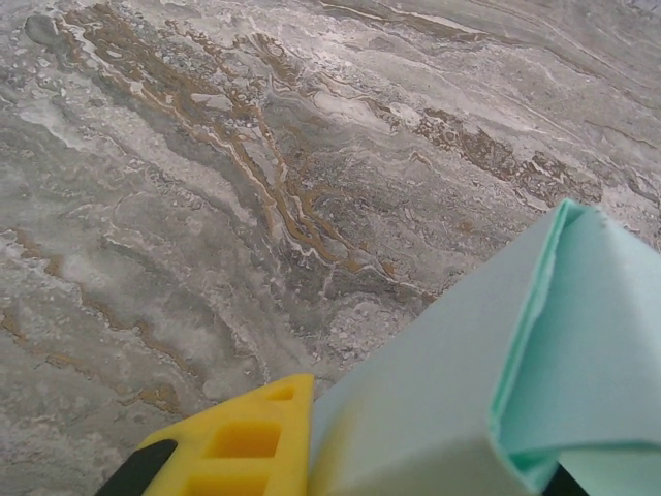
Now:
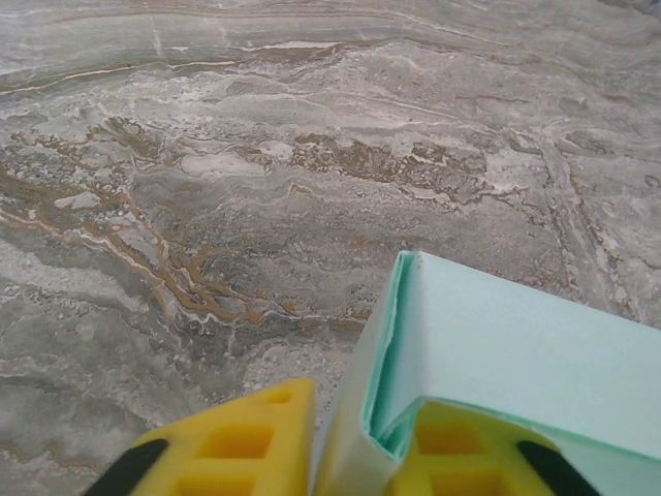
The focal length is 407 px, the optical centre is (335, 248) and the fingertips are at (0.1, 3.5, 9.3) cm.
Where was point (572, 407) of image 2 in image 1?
out of view
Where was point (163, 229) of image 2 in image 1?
[285, 153]
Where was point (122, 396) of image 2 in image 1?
[215, 299]
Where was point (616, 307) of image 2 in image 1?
out of view
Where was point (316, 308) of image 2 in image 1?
[414, 278]
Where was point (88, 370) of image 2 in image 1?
[189, 263]
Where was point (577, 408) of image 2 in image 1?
out of view
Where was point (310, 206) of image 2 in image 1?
[426, 178]
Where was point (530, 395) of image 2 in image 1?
out of view
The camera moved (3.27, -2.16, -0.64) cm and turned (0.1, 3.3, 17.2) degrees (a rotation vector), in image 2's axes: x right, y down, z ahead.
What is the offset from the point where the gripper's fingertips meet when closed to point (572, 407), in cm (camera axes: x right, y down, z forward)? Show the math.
Match in image 1: out of view, so can't triangulate
Estimated depth ≈ 7.5 cm
Right of the camera = (x - centre x) × depth / focal length = (572 - 335) × 7.5 / 407 = 4.4 cm
Down from the camera = (y - centre y) × depth / focal length = (407 - 248) × 7.5 / 407 = 2.9 cm
Offset = (right, down, depth) - fingertips = (4.4, 2.9, 7.5) - (0.1, 3.5, 9.3) = (4.3, -0.6, -1.8) cm
Between the fingers? maybe
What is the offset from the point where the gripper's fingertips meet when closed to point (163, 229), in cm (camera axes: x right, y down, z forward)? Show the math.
Match in image 1: (285, 153)
Lens distortion: small
Corrected for the turn = (285, 153) rotated by (-0.1, -3.3, -17.2) degrees = (235, 175)
Parallax in x = 235 - 163 = 72 px
Pixels from centre = 235 - 335 = -100 px
Depth = (focal length × move right - pixels from centre × move ahead) / parallax = (407 × 3.27 - (-100) × (-0.64)) / 72 = (1330.89 - 64) / 72 = 1266.89 / 72 = 17.6 cm
Right of the camera = (x - centre x) × depth / focal length = (163 - 335) × 17.6 / 407 = -7.4 cm
Down from the camera = (y - centre y) × depth / focal length = (229 - 248) × 17.6 / 407 = -0.8 cm
Offset = (right, down, depth) - fingertips = (-7.4, -0.8, 17.6) - (0.1, 3.5, 9.3) = (-7.5, -4.3, 8.3) cm
Between the fingers? no
